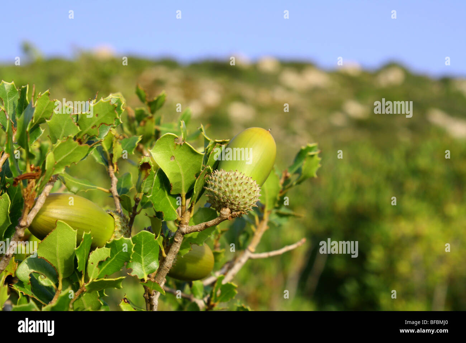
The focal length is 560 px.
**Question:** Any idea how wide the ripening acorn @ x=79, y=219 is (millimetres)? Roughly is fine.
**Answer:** 15 mm

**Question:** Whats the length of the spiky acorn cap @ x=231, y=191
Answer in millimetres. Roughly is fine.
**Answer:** 17 mm

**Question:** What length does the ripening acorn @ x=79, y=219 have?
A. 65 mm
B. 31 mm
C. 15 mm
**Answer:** B

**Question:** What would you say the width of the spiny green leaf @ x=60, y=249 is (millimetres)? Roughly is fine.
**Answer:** 12 mm

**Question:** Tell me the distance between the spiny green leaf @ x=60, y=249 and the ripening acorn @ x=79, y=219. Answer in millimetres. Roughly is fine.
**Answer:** 13 mm

